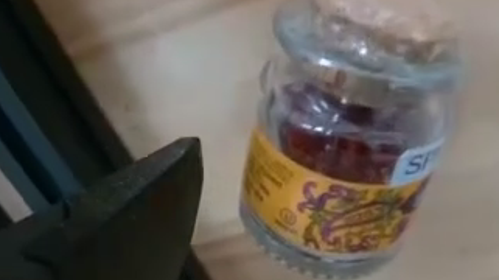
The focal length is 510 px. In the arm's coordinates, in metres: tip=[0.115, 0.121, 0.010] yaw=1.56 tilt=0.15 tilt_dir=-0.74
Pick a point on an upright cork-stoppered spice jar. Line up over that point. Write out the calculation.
Upright cork-stoppered spice jar: at (345, 145)
Going straight down, the gripper lands at: (372, 156)
Error right in the image ≈ -0.005 m
Error up in the image ≈ 0.006 m
Image right, in the arm's axes = (cos(yaw), sin(yaw)) = (cos(1.56), sin(1.56)) = (0.011, 1.000)
Image up, in the arm's axes = (-sin(yaw), cos(yaw)) = (-1.000, 0.011)
Move = error right · image right + error up · image up = -0.005 · (0.011, 1.000) + 0.006 · (-1.000, 0.011) = (-0.006, -0.005) m
New position = tip + move = (0.115, 0.121) + (-0.006, -0.005) = (0.109, 0.116) m
Length of the move = √((-0.006)² + (-0.005)²) = 0.008 m
Lined up already (within 0.02 m)? 0.008 < 0.02, so yes
